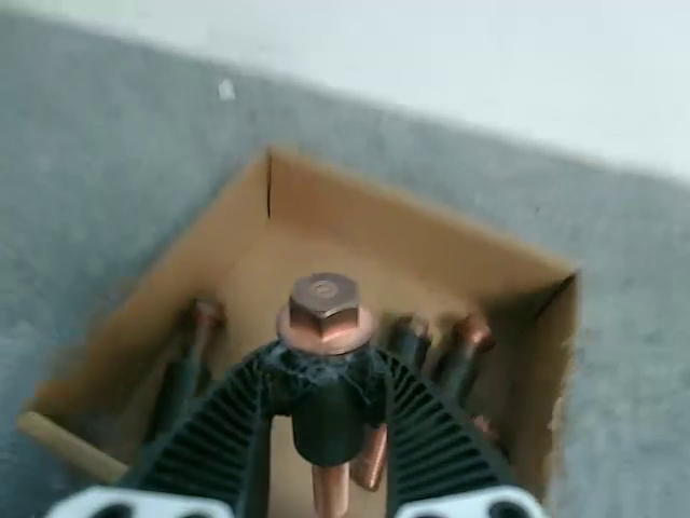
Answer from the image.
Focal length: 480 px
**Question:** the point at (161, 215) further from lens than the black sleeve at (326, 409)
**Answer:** yes

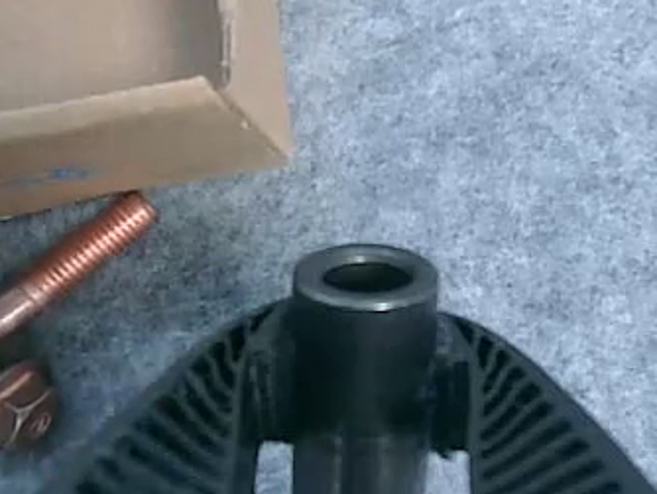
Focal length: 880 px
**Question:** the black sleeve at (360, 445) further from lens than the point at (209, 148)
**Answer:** no

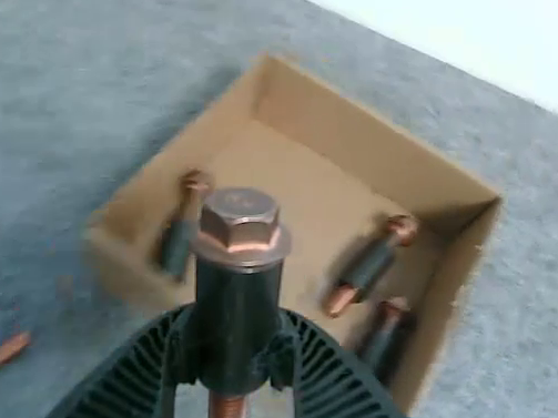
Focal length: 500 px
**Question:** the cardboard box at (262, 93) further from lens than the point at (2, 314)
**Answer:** yes

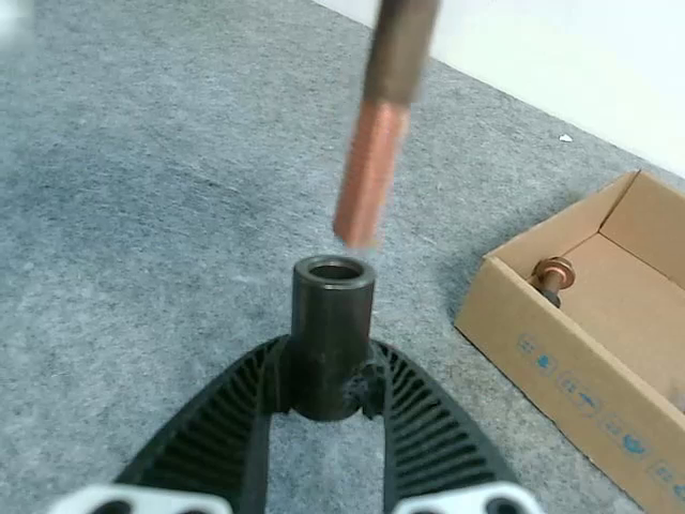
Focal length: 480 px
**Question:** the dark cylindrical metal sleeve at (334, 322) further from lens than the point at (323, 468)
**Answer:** no

